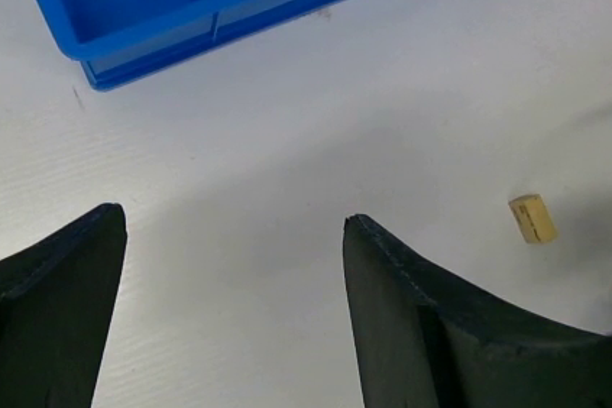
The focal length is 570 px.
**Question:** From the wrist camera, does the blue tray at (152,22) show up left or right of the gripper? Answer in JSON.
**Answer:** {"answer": "left"}

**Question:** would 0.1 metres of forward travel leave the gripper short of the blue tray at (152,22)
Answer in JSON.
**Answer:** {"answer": true}

